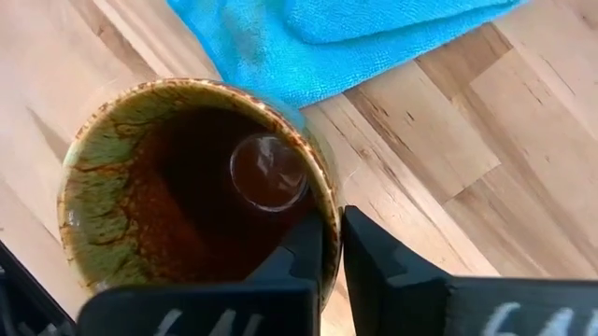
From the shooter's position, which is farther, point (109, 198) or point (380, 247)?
point (109, 198)

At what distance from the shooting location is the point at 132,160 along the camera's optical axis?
13.1cm

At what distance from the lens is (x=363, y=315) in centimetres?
8.1

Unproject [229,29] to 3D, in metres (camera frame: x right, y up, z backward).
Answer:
(-0.047, 0.088, -0.190)

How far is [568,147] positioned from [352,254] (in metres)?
0.17

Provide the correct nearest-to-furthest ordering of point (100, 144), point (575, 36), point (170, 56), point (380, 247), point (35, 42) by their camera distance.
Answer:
point (380, 247) → point (100, 144) → point (575, 36) → point (170, 56) → point (35, 42)

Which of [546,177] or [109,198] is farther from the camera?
[546,177]

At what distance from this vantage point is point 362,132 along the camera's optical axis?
0.20 m

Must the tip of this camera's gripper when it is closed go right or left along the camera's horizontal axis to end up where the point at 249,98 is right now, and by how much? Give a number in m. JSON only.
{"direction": "left", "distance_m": 0.028}

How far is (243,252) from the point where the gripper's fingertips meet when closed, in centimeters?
8.5

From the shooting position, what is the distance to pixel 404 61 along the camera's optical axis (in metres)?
0.18

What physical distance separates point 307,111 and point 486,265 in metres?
0.16

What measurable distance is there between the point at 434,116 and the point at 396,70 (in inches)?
1.46

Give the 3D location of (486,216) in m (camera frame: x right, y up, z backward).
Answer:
(0.117, -0.031, -0.194)

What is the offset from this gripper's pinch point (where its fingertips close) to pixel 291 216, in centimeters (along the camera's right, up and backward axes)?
(-1.9, -1.3, -9.2)

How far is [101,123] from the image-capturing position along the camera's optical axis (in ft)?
0.34

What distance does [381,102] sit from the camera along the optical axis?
193 mm

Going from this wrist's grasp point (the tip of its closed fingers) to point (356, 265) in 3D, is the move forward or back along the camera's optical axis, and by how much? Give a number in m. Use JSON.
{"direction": "back", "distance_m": 0.024}

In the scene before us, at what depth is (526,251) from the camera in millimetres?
195

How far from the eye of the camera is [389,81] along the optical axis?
18.9 cm

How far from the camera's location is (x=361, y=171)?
0.667ft

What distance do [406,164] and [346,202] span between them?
0.05m

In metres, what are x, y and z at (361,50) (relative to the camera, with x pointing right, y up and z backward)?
(0.034, 0.071, -0.181)

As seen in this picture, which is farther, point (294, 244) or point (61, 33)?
point (61, 33)

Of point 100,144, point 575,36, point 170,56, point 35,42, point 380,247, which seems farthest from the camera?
point 35,42

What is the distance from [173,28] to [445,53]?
182 mm

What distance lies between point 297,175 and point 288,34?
8.8cm
